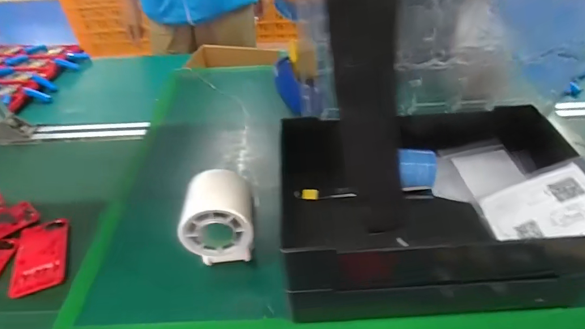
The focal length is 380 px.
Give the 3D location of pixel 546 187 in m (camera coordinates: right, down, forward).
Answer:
(0.207, 0.019, 0.308)

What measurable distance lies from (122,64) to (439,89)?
2.830ft

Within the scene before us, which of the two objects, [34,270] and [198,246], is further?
[34,270]

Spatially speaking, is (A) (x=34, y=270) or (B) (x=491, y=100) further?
(A) (x=34, y=270)

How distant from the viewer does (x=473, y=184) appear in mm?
355

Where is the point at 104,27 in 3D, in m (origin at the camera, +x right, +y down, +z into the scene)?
(-0.805, -0.587, 1.636)

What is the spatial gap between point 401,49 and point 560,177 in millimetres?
167

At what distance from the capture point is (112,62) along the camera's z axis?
0.97 meters

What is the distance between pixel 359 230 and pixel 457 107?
16.0cm

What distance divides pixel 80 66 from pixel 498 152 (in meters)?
0.94

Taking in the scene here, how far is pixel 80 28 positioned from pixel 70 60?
2.649ft

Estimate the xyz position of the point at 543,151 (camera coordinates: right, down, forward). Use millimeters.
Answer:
(244, -13, 366)

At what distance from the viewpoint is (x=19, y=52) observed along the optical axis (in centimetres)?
96.7

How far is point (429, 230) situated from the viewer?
13.75 inches

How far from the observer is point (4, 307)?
49.5 centimetres

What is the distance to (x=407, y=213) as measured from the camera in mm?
364

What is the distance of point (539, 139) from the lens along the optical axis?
36.9 cm

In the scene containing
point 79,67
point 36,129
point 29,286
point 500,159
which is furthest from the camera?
point 79,67

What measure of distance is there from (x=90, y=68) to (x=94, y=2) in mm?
850

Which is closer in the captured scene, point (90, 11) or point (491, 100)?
point (491, 100)

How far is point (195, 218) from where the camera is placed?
1.055ft

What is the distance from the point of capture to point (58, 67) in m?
0.89

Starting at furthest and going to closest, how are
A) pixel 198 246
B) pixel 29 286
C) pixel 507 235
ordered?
1. pixel 29 286
2. pixel 198 246
3. pixel 507 235
